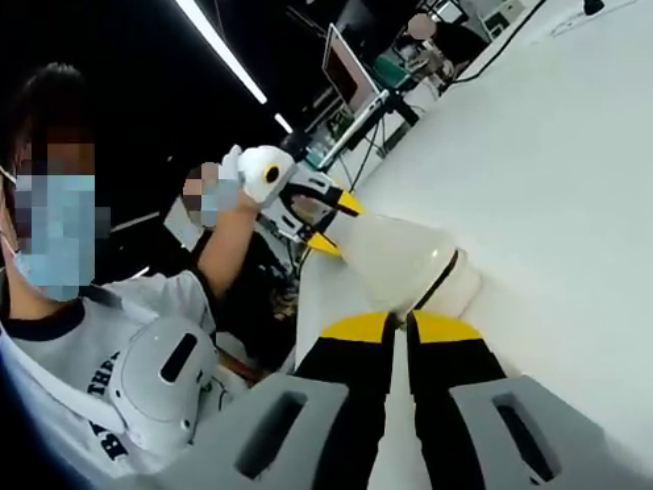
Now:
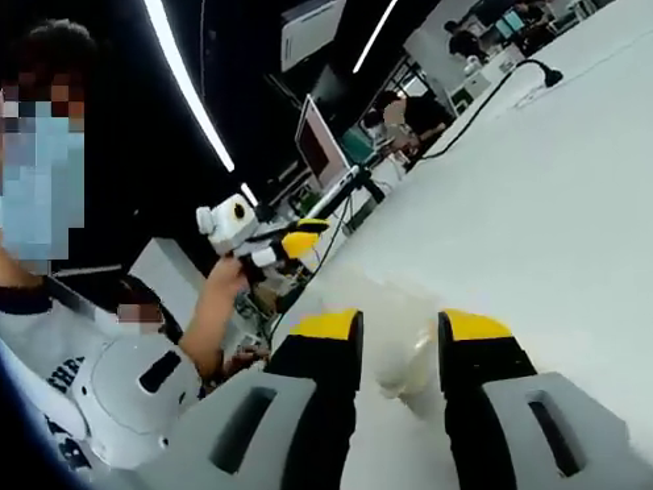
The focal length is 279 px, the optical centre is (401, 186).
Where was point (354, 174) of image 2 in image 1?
[384, 99]
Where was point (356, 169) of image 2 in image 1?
[385, 94]
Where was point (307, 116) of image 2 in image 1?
[332, 45]
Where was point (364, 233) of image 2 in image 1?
[391, 165]
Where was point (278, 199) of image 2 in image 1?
[314, 125]
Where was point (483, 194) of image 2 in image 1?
[515, 125]
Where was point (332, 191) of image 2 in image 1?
[362, 116]
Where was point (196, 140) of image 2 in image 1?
[224, 80]
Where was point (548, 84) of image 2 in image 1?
[587, 12]
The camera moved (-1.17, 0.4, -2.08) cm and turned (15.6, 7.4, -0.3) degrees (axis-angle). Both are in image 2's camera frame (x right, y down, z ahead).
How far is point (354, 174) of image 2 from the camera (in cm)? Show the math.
In image 1: (384, 99)
Lens distortion: small
With the camera's turn undone = (384, 99) rotated by (-15.6, -7.4, 0.3) degrees = (349, 177)
Parallax in x = 349 - 354 = -5 px, too small to triangulate
Estimated depth ~ 71.6 cm
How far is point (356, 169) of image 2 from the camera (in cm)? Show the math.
In image 1: (385, 94)
Lens distortion: small
With the camera's turn undone = (385, 94) rotated by (-15.6, -7.4, 0.3) degrees = (350, 172)
Parallax in x = 350 - 356 = -6 px, too small to triangulate
Estimated depth ~ 72.3 cm
